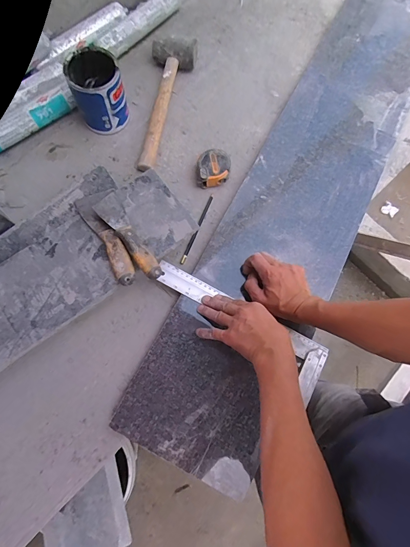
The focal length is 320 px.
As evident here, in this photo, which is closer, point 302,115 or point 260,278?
point 260,278

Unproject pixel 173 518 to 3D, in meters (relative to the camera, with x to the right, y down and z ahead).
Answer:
(-0.119, 0.939, 1.213)

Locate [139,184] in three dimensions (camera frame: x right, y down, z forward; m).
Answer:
(-0.122, -0.165, 0.585)

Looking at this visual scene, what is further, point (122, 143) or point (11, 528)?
point (122, 143)

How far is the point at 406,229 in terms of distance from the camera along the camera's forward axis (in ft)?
5.176

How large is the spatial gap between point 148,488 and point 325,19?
5.377 ft

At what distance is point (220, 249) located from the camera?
628mm

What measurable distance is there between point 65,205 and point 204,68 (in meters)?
0.492

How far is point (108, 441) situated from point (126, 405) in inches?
2.82

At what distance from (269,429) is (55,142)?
2.278 ft

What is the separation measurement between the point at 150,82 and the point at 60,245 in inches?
18.75

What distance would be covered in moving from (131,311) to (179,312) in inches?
3.83

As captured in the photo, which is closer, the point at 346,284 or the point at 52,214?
the point at 52,214

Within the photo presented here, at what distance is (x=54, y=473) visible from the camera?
530 millimetres

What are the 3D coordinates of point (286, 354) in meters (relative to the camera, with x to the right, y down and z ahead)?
(0.111, 0.111, 0.431)

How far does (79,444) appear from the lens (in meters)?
0.545

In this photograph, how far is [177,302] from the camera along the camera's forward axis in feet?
1.951

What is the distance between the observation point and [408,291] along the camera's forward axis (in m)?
1.309

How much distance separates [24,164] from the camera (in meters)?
0.671

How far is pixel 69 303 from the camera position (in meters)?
0.528

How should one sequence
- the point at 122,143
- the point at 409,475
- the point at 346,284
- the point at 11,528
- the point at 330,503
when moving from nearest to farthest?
1. the point at 409,475
2. the point at 330,503
3. the point at 11,528
4. the point at 122,143
5. the point at 346,284

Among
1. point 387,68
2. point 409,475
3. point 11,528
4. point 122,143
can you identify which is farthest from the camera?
point 387,68

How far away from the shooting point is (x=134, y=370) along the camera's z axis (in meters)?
0.583
